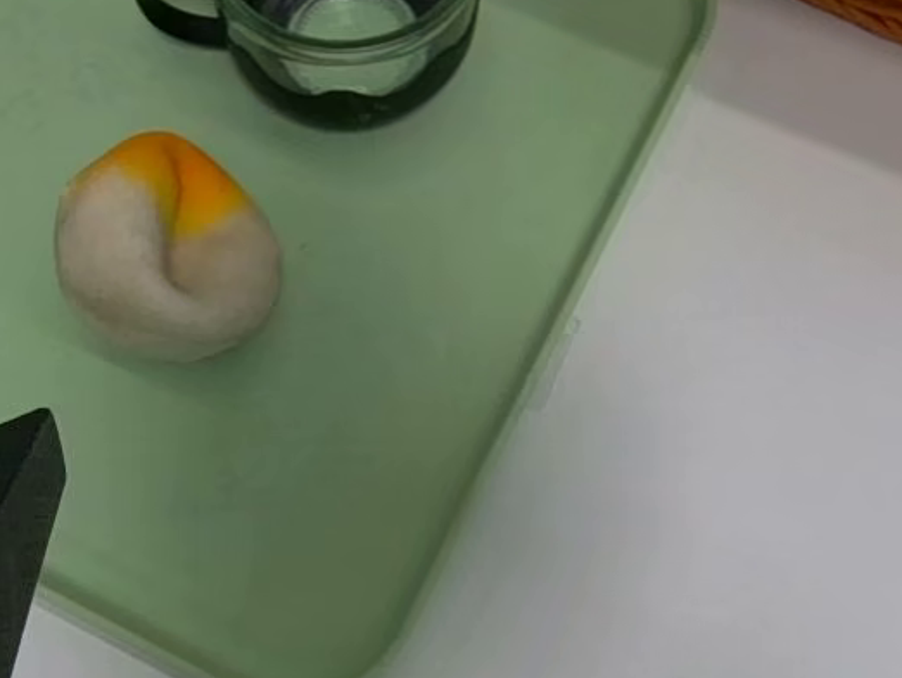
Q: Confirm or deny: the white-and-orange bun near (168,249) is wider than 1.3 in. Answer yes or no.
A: Yes
